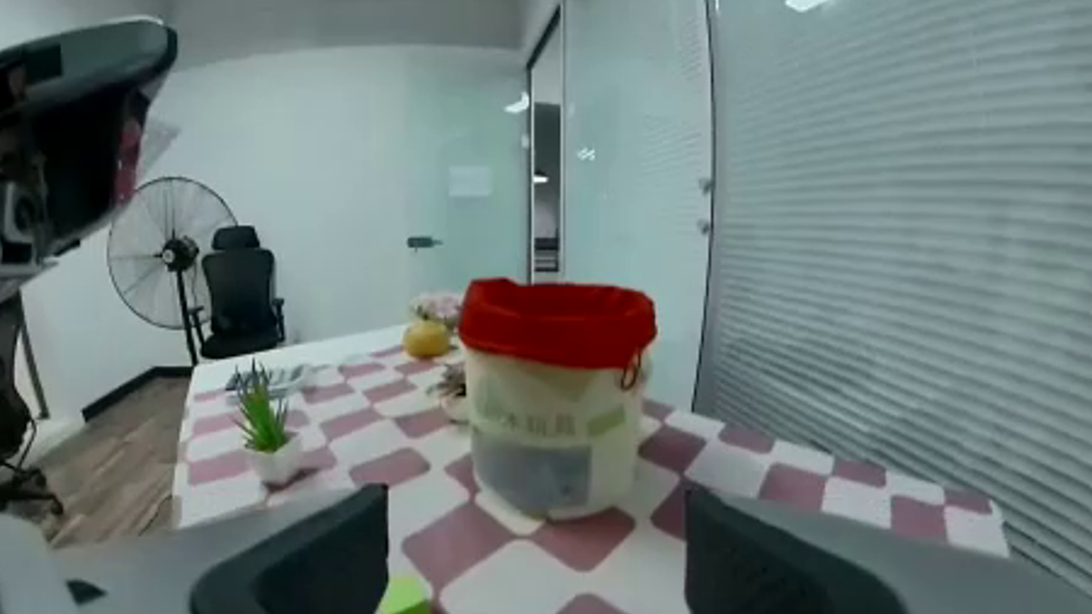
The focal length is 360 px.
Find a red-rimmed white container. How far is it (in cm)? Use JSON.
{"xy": [539, 411], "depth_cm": 27.4}
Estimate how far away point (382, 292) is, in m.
2.546
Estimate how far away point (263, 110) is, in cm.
211.9
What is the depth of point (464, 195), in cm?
250.7
